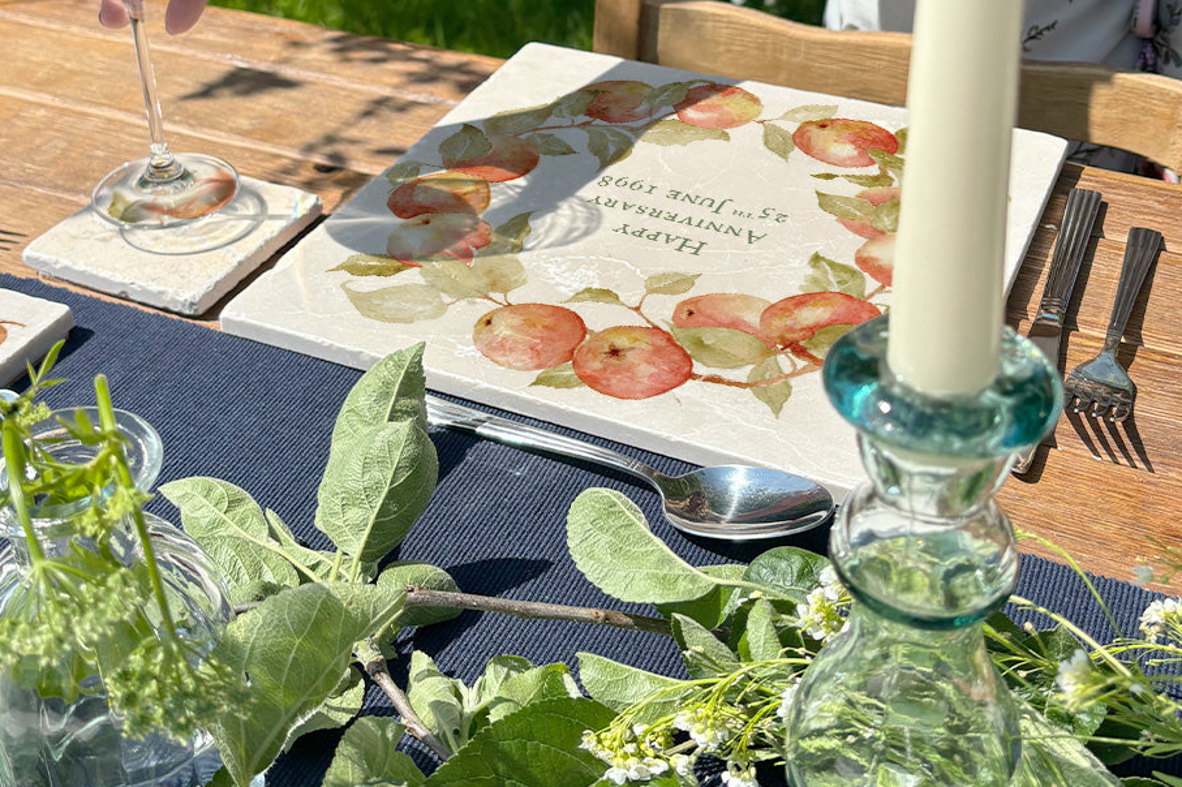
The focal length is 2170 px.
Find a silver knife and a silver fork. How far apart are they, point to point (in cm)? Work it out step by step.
Silver knife: at (1061, 288), depth ≈ 91.6 cm
Silver fork: at (1104, 366), depth ≈ 87.2 cm
Gap in the image plane ≈ 3.0 cm
Depth gap = 91.6 - 87.2 = 4.4 cm
Straight-line distance = sqrt(gap in the image plane^2 + depth gap^2) = sqrt(3.0^2 + 4.4^2) = 5.3 cm
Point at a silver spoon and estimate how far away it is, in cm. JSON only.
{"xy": [680, 495], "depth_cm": 80.4}
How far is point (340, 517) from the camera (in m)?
0.735
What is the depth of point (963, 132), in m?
0.518
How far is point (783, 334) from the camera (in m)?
0.893
